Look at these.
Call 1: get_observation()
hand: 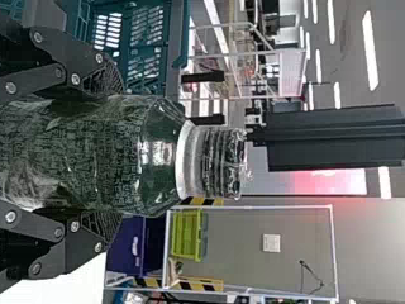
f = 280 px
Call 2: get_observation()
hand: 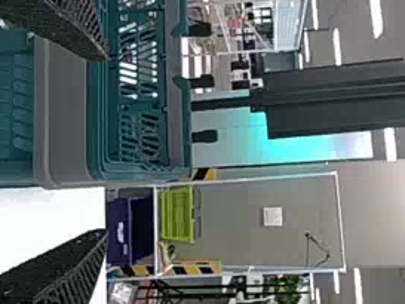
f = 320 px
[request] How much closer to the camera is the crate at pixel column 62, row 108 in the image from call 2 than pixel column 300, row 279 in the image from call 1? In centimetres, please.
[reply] 160
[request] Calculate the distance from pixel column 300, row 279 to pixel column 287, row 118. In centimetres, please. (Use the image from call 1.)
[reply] 119
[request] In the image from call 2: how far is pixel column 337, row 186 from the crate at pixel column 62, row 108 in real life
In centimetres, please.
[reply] 193
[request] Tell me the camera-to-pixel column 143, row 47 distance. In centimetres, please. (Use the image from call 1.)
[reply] 60
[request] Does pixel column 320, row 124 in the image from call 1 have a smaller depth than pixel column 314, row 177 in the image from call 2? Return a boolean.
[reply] True
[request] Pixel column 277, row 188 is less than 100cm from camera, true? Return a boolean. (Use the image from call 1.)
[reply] False
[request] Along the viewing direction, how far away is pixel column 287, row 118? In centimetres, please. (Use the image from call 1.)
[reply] 148
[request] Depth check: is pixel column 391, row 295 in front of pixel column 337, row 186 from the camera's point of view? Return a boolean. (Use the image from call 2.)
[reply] False
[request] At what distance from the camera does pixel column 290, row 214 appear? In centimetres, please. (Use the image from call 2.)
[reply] 213
